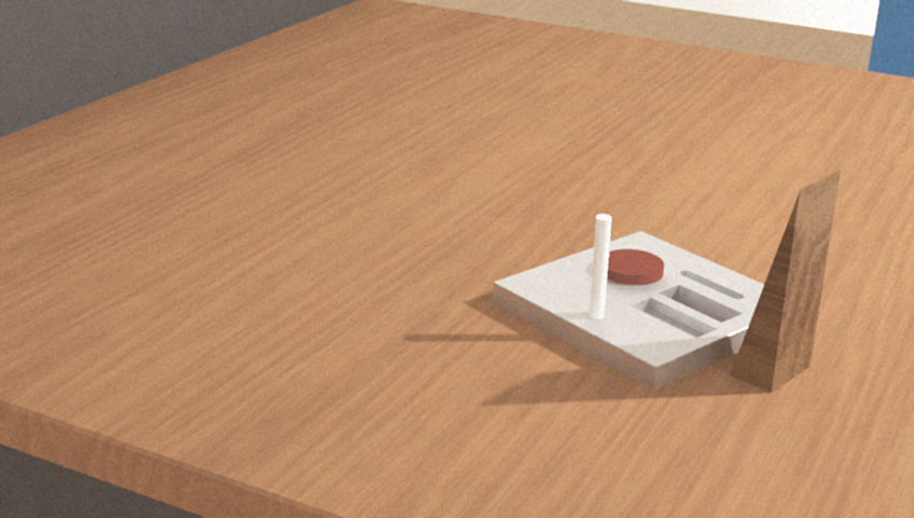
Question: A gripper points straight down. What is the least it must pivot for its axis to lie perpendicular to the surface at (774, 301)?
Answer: 90 degrees

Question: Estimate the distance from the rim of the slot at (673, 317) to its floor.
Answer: 0.3 inches

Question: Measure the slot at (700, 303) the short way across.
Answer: 0.8 inches

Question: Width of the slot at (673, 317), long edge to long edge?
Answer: 0.8 inches

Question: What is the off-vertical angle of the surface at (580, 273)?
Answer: 90 degrees

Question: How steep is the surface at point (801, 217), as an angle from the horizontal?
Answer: 89 degrees

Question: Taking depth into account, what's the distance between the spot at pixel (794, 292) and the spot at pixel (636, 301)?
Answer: 4.6 inches

